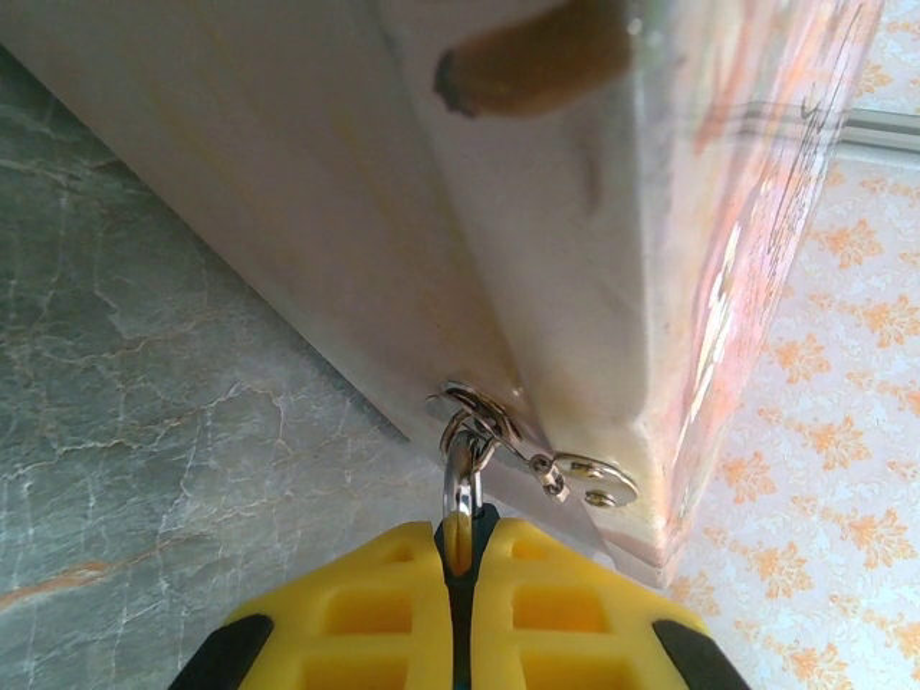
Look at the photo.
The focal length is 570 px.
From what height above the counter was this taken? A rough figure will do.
It's 11 centimeters up.
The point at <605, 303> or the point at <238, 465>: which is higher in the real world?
It's the point at <605, 303>.
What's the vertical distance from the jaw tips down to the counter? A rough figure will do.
I'd estimate 7 centimeters.
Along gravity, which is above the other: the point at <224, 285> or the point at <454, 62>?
The point at <454, 62> is higher.
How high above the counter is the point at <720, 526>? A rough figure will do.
Its height is 9 centimeters.
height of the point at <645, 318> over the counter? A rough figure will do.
Its height is 9 centimeters.
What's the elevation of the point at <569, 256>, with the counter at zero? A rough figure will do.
It's 9 centimeters up.
